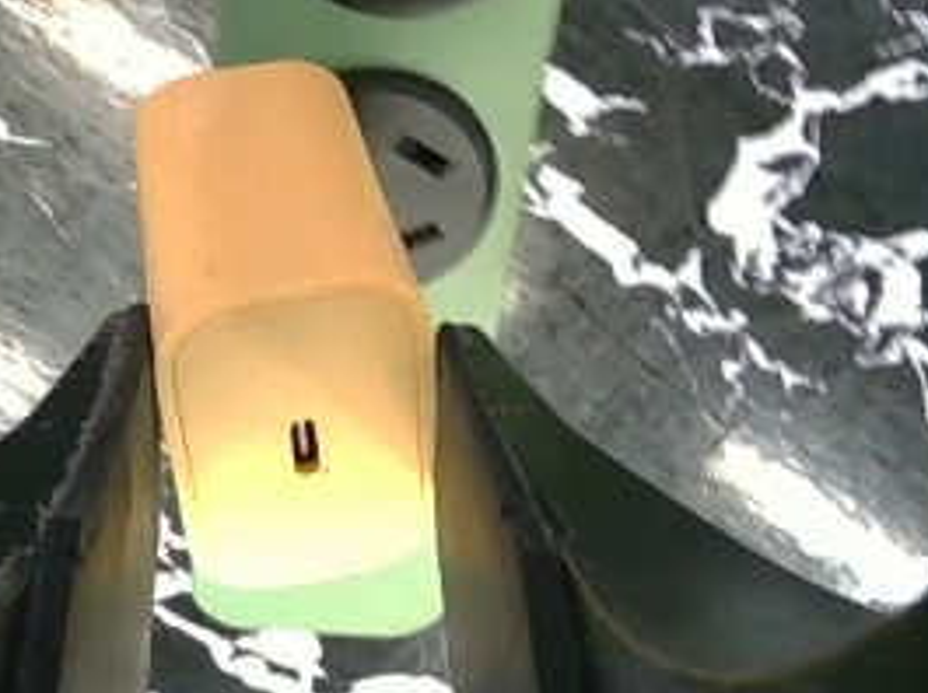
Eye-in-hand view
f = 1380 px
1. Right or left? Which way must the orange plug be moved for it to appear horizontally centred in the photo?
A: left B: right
B
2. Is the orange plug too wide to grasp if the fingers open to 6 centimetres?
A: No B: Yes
A
